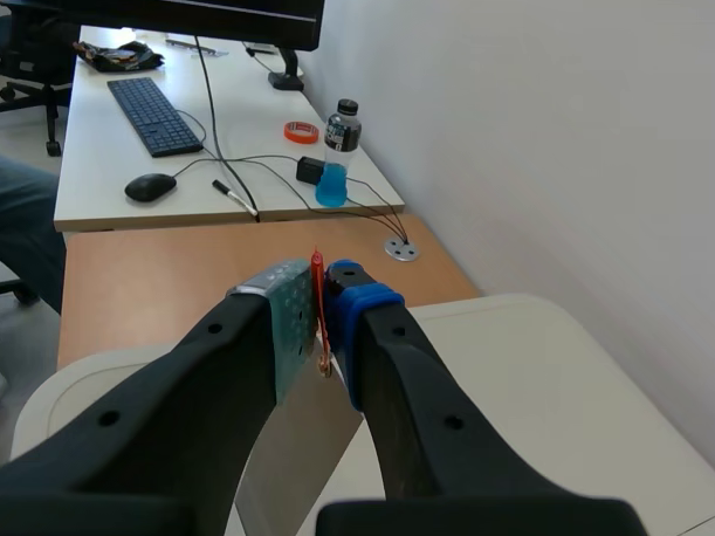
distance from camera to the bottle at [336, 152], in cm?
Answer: ~91.6 centimeters.
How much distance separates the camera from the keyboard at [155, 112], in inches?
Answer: ~43.2 inches.
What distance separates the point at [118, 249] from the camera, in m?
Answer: ~0.771 meters.
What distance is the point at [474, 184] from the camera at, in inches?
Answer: ~33.6 inches.
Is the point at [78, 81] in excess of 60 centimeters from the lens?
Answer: Yes.
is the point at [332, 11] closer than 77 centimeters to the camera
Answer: No.
